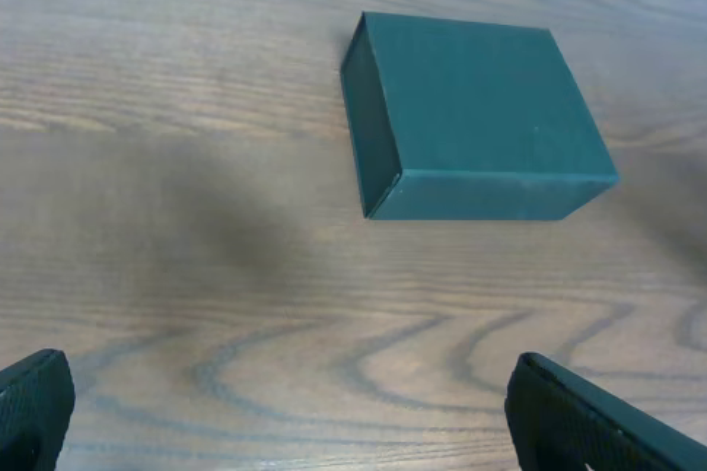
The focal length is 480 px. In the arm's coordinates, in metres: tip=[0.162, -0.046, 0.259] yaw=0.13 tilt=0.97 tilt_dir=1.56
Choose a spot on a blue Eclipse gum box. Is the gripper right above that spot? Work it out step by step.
Blue Eclipse gum box: at (475, 136)
Going straight down, the gripper lands at: (208, 438)
Offset right in the picture: about 0.195 m
Offset up in the picture: about 0.223 m
Picture right, in the arm's axes = (cos(yaw), sin(yaw)) = (cos(0.13), sin(0.13)) = (0.992, 0.130)
Picture up, in the arm's axes = (-sin(yaw), cos(yaw)) = (-0.130, 0.992)
Move = offset right * picture right + offset up * picture up = 0.195 * (0.992, 0.130) + 0.223 * (-0.130, 0.992) = (0.164, 0.247) m
Target = tip + move = (0.162, -0.046) + (0.164, 0.247) = (0.326, 0.201) m
Length of the move = sqrt(0.164^2 + 0.247^2) = 0.296 m
Lined up (within 0.02 m)? 0.296 >= 0.02, so no
